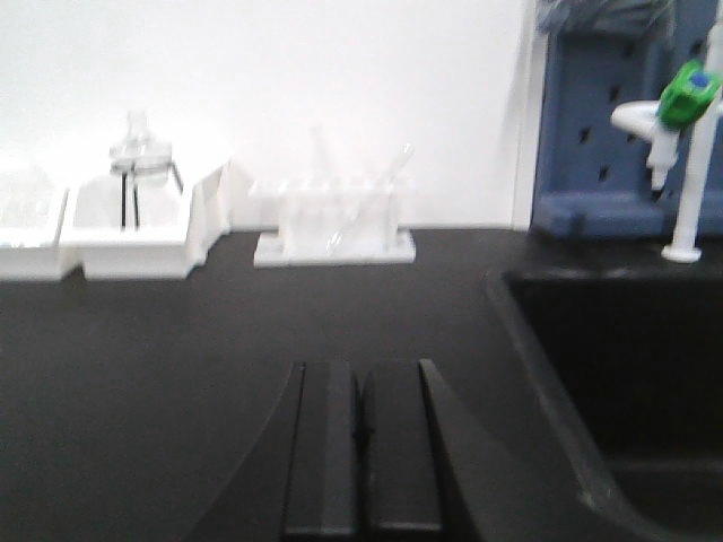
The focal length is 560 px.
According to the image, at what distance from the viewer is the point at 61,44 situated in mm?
815

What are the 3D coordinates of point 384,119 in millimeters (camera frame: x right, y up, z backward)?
(37, 203, -845)

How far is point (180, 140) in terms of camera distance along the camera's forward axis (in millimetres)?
863

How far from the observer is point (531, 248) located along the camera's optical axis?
2.589ft

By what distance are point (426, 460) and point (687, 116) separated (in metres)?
0.53

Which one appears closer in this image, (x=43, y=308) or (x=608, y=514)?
(x=608, y=514)

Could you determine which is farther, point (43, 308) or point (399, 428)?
point (43, 308)

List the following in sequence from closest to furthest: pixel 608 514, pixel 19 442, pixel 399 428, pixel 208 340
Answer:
pixel 399 428 < pixel 608 514 < pixel 19 442 < pixel 208 340

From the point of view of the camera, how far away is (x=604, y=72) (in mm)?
787

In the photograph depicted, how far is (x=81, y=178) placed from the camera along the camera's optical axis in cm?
73.7

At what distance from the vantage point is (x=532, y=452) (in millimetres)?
395

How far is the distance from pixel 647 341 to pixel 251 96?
2.115 feet

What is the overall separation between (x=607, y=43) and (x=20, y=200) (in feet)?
2.69

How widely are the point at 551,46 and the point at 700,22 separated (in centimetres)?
18.8

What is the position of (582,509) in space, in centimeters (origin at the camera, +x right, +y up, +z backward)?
(2.8, -3.3, -7.2)

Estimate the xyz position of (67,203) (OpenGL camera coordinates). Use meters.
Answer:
(-0.363, 0.062, -0.700)

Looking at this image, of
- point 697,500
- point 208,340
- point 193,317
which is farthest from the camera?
point 697,500

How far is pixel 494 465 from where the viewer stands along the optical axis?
82mm

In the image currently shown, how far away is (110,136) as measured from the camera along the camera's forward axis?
863mm

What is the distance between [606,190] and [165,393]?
0.69 meters

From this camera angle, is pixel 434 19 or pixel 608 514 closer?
pixel 608 514

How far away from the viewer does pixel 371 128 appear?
2.793 feet

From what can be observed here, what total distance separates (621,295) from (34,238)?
722mm
